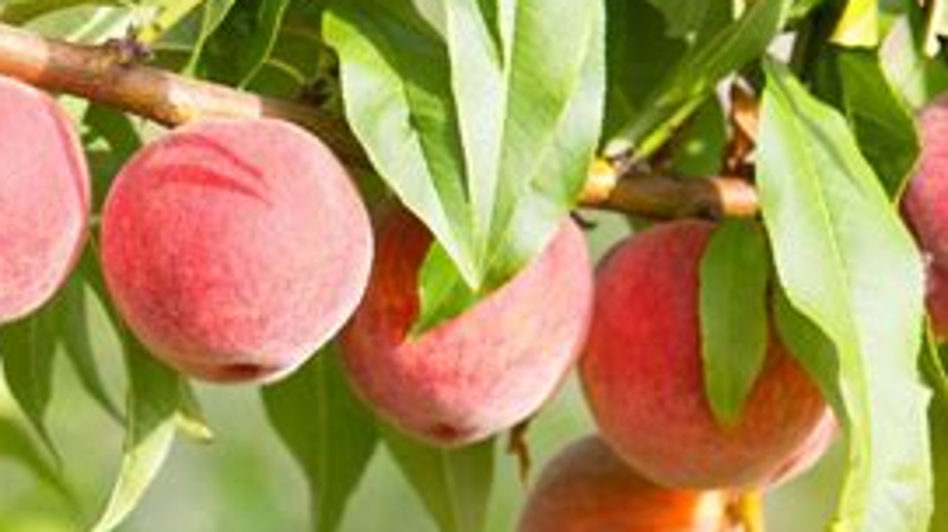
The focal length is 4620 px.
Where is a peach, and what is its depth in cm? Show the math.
Position in the image: (236, 246)
Edges: (103, 243), (369, 253)
Size in the image = sqrt((369 - 103)^2 + (253 - 243)^2) = 266 px
True size: about 6.6 cm
Depth = focal length * true size / size in the image = 4620 * 6.6 / 266 = 114.6 cm
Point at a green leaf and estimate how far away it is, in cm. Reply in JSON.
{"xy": [862, 337], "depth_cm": 117.9}
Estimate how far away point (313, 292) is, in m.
1.16
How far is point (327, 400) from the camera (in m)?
1.38
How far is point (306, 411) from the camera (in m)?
1.38
